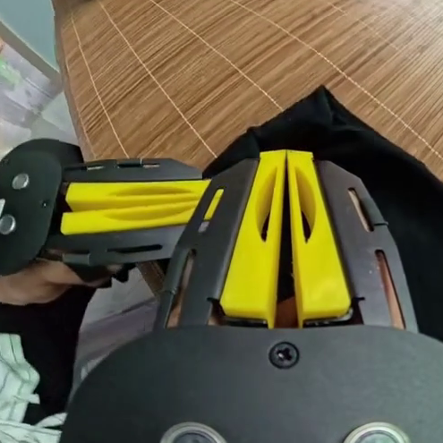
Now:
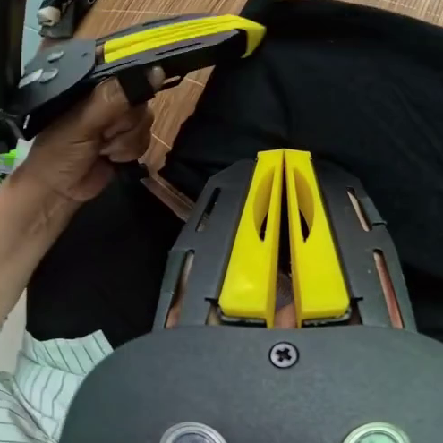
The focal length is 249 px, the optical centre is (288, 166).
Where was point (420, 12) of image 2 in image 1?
out of view
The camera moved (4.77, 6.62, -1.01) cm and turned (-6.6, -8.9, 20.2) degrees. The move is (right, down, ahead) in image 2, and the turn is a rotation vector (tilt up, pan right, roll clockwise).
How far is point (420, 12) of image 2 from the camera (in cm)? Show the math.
In image 1: out of view, so can't triangulate
Depth: about 19.1 cm
